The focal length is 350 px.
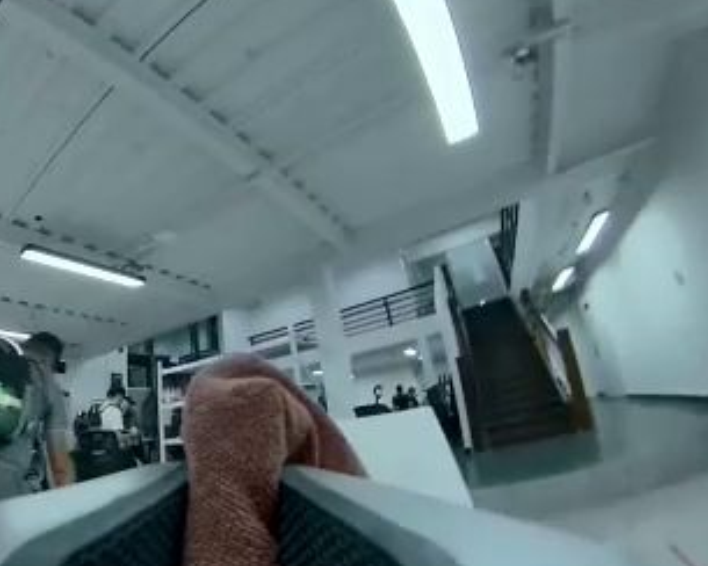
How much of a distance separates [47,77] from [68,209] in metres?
1.31

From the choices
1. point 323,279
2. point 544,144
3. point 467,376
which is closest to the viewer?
point 544,144

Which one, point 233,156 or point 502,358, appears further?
point 502,358

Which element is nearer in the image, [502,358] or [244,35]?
[244,35]

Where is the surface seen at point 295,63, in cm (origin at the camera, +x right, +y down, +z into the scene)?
(-26.3, -126.0, 182.7)

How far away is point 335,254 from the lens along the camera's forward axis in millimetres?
3820

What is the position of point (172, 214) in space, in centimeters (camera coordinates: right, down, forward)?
(-154.1, -62.4, 273.0)

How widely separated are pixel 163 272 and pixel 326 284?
74.55 inches

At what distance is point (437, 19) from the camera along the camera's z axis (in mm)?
1349

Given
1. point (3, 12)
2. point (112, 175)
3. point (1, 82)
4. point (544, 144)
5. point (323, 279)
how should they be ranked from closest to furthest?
1. point (3, 12)
2. point (1, 82)
3. point (112, 175)
4. point (544, 144)
5. point (323, 279)

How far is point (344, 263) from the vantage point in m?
3.79

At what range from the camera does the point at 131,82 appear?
1.36 meters

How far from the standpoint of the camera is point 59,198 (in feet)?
6.75

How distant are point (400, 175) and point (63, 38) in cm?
263.6

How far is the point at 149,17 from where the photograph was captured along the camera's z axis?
1.26m

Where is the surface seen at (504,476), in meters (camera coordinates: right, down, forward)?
(1.668, 1.948, 3.464)

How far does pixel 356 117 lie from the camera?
234.0 cm

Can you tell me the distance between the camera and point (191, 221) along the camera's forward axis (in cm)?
285.0

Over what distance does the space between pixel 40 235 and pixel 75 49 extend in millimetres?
2106

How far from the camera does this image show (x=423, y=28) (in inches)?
54.28

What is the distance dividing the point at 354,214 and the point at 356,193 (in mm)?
357

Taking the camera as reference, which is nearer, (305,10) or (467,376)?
(305,10)

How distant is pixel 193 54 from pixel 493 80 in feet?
6.36
